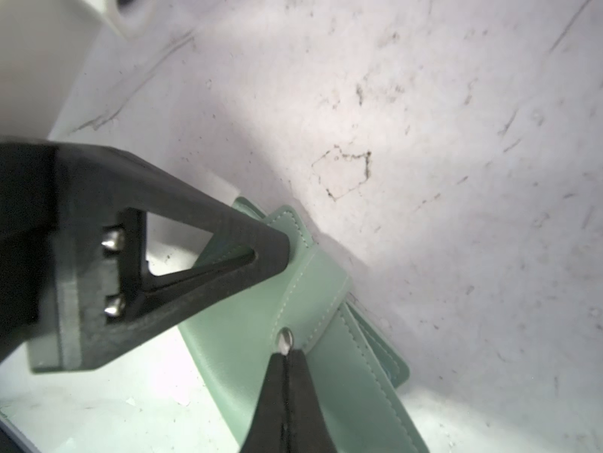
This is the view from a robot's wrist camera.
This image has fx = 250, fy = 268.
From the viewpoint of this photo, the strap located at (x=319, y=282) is 11.0 centimetres away.
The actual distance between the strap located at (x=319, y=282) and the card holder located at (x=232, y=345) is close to 4.8 centimetres.
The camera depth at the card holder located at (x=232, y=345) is 11.5 centimetres.
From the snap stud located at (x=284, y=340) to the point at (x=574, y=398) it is 10.1 centimetres.
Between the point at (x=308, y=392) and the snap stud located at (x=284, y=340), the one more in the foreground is the point at (x=308, y=392).
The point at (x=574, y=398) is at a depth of 9.4 centimetres.
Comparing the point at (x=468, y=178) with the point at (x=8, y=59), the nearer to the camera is the point at (x=8, y=59).
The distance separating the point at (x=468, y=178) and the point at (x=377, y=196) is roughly 3.2 centimetres.
